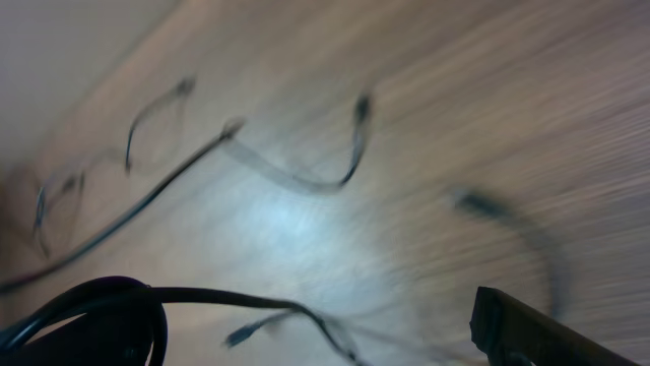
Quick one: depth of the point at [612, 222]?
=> around 213 millimetres
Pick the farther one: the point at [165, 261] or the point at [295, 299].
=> the point at [165, 261]
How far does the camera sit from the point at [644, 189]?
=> around 206 millimetres
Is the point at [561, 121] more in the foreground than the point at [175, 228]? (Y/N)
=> Y
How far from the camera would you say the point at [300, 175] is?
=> around 328 millimetres
